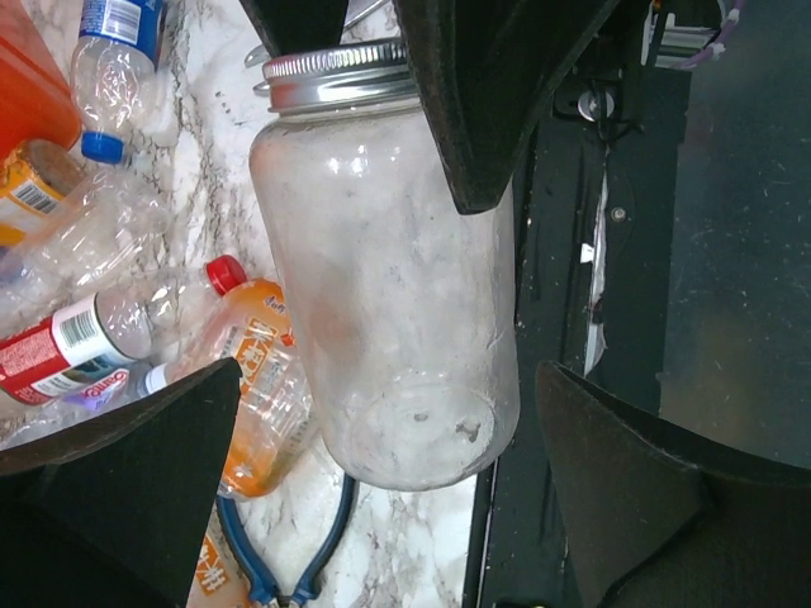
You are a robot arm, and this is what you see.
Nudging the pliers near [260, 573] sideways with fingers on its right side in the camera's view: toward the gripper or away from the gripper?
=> away from the gripper
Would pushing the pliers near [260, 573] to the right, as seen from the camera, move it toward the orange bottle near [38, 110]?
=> no
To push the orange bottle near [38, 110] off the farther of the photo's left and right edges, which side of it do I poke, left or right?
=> left
